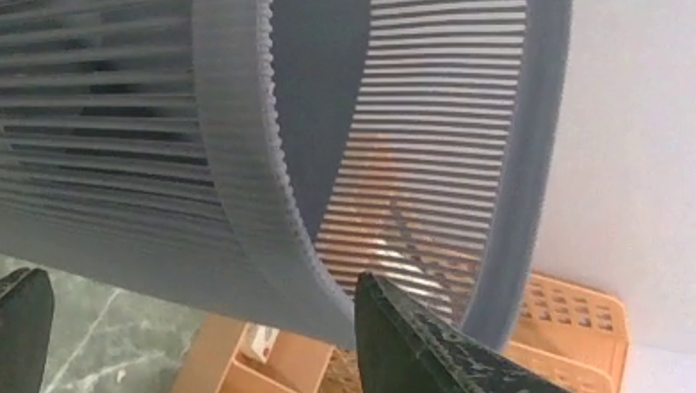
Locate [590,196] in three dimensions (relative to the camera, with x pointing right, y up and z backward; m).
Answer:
(0.199, 0.000, -0.678)

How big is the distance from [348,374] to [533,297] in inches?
8.19

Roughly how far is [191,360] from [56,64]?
0.46 m

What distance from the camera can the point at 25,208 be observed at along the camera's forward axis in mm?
231

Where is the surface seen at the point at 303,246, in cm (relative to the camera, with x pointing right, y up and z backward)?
(-1.1, -1.2, -17.9)

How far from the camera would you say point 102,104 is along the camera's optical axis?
187mm

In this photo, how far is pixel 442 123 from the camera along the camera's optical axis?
375 mm

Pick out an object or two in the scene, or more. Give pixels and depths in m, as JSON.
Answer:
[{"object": "dark grey slatted plastic basket", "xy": [13, 36], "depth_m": 0.199}]

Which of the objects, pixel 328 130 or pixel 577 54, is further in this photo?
pixel 577 54

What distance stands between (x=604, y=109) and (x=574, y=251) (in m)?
0.21

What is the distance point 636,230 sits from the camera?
0.69m

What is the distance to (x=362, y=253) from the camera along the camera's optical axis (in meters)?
0.37

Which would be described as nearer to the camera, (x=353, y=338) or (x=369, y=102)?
(x=353, y=338)

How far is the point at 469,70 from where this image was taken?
377 millimetres

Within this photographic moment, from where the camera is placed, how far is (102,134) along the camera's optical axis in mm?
192

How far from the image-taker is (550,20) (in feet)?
1.21

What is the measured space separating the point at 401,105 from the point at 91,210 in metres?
0.20

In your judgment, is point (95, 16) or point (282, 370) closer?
point (95, 16)
